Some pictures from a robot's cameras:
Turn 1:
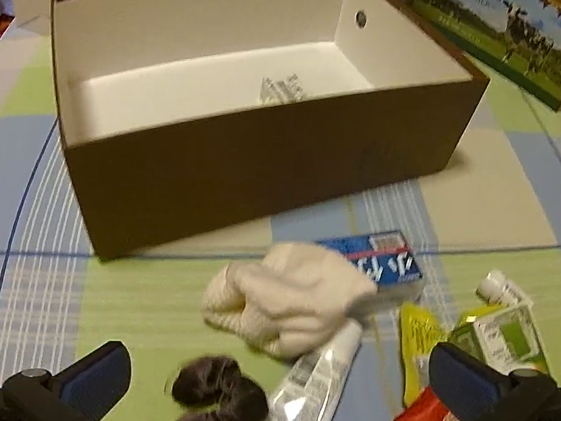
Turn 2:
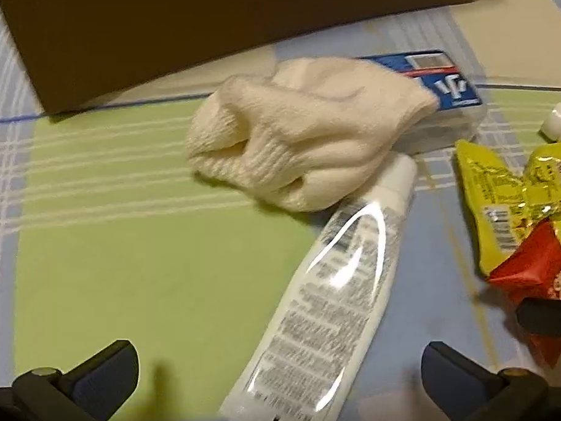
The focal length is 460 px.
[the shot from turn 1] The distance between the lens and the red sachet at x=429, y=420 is 258 mm.
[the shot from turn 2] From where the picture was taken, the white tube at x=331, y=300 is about 190 mm away.
